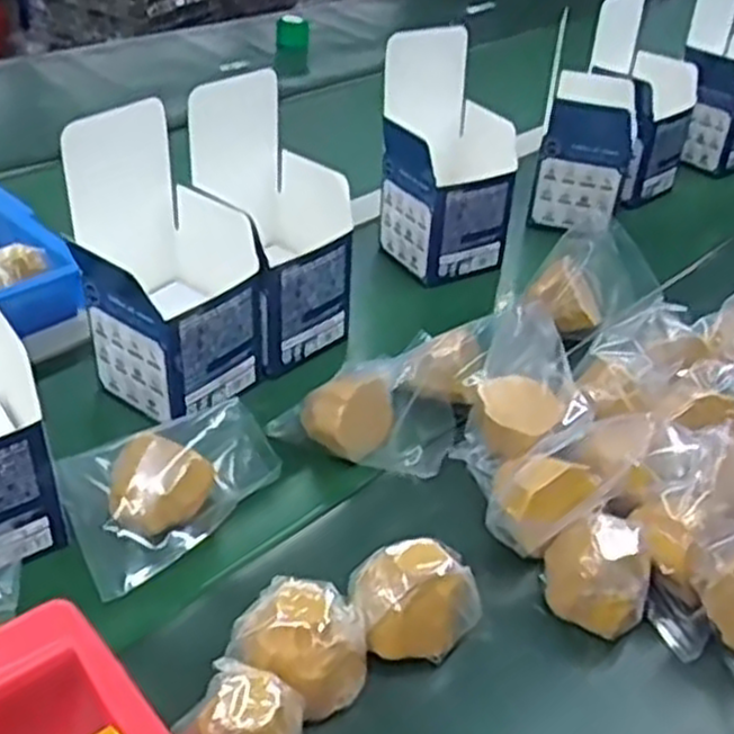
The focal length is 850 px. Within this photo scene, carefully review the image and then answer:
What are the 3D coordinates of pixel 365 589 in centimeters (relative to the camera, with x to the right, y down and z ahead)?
(-0.1, 10.7, 40.8)

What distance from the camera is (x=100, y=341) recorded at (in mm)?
549

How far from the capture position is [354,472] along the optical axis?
0.546 metres

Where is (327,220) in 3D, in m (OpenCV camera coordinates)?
(-0.029, -0.106, 0.612)

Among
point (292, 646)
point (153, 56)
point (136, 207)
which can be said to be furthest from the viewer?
point (153, 56)

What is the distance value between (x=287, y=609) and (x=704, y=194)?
0.701 m

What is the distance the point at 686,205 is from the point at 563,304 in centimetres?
33.3

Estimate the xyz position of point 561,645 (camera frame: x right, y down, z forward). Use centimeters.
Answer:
(10.0, 14.3, 43.7)

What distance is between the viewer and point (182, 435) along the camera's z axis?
50.1 cm

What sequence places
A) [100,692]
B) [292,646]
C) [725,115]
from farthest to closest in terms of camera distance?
[725,115] > [292,646] > [100,692]

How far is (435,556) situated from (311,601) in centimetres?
6.5

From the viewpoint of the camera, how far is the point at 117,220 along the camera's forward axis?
1.731 ft

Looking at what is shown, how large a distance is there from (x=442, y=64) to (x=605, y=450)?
0.351 metres

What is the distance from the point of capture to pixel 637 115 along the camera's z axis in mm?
779

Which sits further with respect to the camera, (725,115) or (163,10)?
(163,10)

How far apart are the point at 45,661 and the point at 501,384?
0.303m

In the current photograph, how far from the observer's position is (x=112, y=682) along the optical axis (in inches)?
12.11

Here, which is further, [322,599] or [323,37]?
[323,37]

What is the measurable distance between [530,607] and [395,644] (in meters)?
0.085

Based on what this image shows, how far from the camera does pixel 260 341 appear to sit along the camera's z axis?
576 millimetres

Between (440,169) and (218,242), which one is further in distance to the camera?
(440,169)

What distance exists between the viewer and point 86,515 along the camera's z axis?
0.465 m

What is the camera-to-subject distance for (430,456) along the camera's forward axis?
1.726 feet
